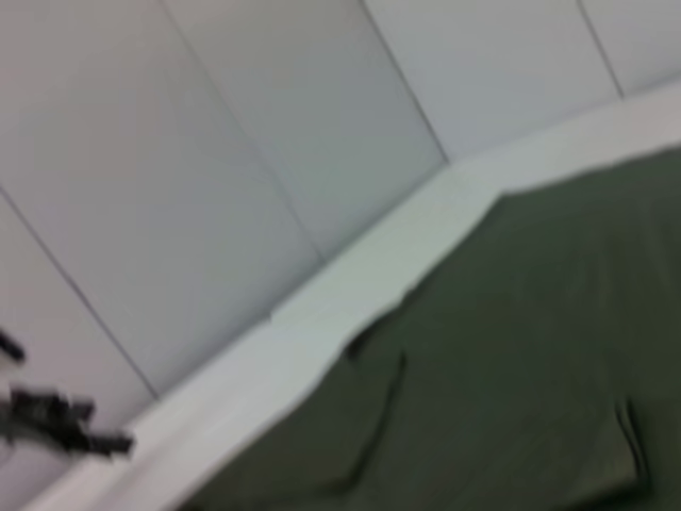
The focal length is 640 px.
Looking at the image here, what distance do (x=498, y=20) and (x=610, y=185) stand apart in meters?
0.52

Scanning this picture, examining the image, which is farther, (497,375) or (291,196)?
(291,196)

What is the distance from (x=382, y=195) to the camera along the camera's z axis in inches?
51.16

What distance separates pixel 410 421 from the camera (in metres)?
0.51

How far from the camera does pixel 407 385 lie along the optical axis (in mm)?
564

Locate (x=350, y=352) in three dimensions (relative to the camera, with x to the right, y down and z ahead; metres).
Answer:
(0.005, 0.104, 0.698)

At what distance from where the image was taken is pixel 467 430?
1.490 feet

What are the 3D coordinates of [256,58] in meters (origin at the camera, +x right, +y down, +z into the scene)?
(-0.161, -0.360, 1.170)

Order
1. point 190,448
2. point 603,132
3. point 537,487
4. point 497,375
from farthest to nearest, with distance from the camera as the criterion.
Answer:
1. point 603,132
2. point 190,448
3. point 497,375
4. point 537,487

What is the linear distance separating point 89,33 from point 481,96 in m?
0.70

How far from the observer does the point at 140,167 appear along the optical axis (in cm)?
102.7

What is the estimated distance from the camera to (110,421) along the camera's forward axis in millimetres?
956

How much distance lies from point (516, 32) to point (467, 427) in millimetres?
870

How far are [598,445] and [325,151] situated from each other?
0.93 meters

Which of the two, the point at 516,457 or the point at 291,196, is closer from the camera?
the point at 516,457

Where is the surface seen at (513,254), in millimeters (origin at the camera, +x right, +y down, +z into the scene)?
(183, -3, 708)

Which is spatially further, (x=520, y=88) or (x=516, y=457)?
(x=520, y=88)

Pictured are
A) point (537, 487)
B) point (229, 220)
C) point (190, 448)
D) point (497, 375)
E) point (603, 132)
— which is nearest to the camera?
point (537, 487)

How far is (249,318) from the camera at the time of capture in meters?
1.11

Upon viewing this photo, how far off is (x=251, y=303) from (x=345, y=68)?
1.669ft

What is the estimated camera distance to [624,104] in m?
1.04

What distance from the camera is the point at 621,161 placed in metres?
0.80

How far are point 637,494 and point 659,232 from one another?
12.32 inches
